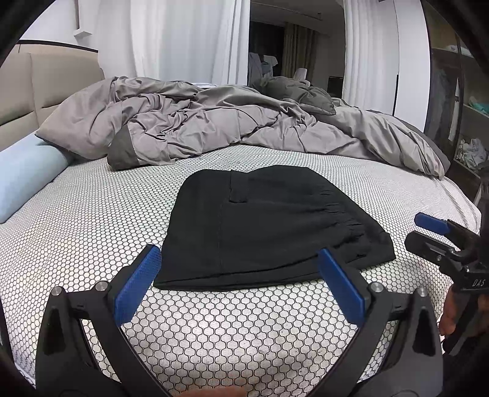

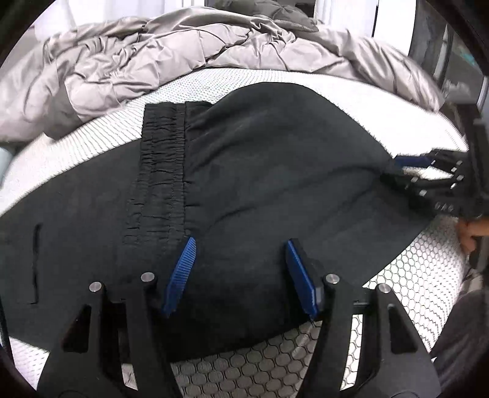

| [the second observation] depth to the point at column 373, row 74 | 20 inches |
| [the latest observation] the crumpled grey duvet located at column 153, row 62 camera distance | 15 inches |
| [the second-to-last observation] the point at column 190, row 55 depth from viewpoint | 58 inches |
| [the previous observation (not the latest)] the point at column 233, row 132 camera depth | 30 inches |
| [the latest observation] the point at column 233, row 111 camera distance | 8 inches |
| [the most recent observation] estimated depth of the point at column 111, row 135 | 10 inches |
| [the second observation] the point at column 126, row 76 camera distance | 13 inches |
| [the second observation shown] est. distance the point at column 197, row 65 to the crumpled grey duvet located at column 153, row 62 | 6 inches |
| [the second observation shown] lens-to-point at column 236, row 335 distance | 4 inches |
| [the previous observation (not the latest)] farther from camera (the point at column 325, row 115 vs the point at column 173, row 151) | the point at column 325, row 115 |
